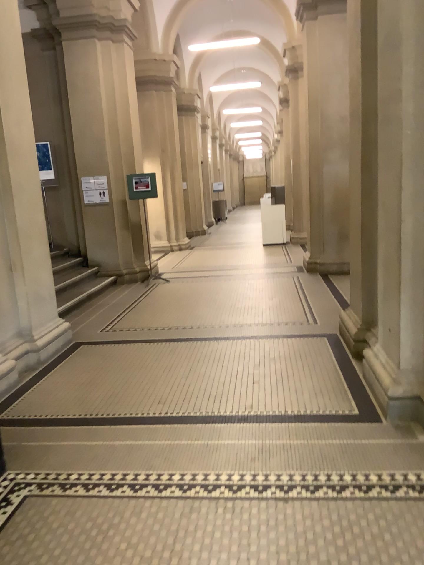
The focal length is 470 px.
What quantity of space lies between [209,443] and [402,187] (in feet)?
6.05

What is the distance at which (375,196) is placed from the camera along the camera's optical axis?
3.42 meters

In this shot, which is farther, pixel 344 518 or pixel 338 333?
pixel 338 333

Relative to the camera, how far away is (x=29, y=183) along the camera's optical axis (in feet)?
13.6

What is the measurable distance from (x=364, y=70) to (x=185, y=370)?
276cm

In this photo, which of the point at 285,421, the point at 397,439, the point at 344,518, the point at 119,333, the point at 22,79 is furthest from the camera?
the point at 119,333

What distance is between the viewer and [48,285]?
4.57 metres

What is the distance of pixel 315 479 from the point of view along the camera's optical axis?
2.35m

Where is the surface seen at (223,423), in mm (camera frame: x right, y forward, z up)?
(65, 2982, -911)

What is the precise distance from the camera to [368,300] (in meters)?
3.53

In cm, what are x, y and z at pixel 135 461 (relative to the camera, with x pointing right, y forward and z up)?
(-44, 261, -101)

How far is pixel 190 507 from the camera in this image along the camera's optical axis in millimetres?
2201

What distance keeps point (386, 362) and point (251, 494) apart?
130 centimetres

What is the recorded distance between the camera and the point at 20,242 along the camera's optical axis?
4.13 m

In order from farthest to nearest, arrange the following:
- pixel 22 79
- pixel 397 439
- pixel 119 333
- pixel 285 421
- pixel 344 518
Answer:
pixel 119 333 → pixel 22 79 → pixel 285 421 → pixel 397 439 → pixel 344 518

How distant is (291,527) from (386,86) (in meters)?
2.42

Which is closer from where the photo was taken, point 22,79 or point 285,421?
point 285,421

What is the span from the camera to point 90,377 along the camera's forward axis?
3.86 meters

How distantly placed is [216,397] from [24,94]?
3.07 metres

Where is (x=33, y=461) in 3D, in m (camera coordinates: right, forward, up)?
(-1.02, 2.64, -1.02)

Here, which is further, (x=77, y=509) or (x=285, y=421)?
(x=285, y=421)

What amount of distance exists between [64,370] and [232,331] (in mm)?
1713

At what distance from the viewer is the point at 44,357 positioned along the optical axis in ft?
13.9
